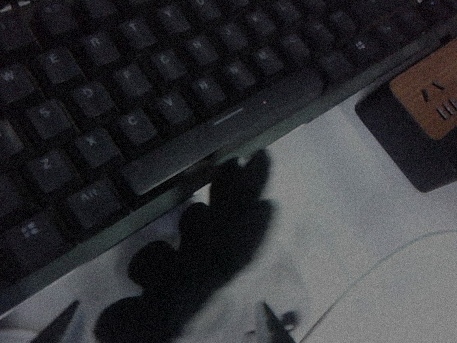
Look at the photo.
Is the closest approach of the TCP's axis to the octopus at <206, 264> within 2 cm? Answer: no
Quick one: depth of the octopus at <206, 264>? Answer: Estimated at 18.0 cm.
